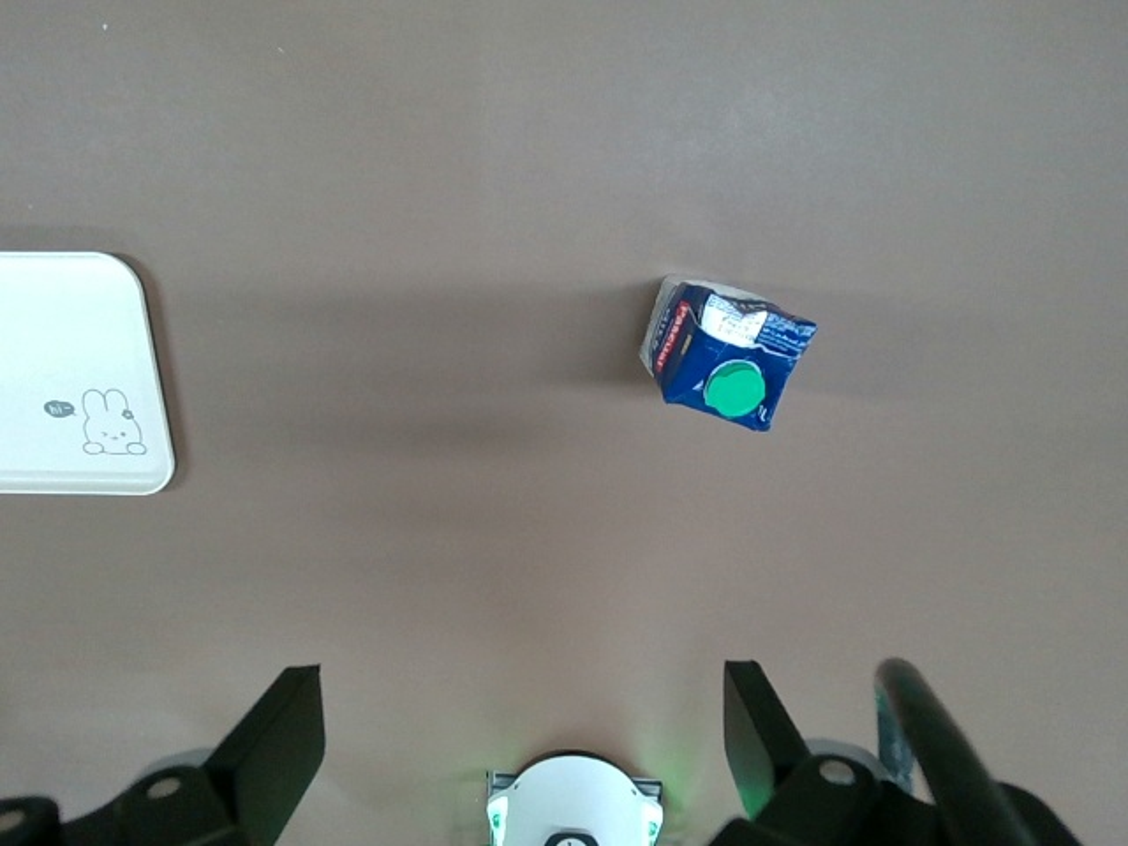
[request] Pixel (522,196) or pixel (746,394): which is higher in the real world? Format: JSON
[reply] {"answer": "pixel (746,394)"}
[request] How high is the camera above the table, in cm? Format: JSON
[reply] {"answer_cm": 57.4}
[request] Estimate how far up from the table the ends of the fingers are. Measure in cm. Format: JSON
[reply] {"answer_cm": 43.7}
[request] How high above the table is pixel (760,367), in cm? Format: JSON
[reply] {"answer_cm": 19.5}
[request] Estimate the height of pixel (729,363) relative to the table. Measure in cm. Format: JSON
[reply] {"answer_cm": 19.8}
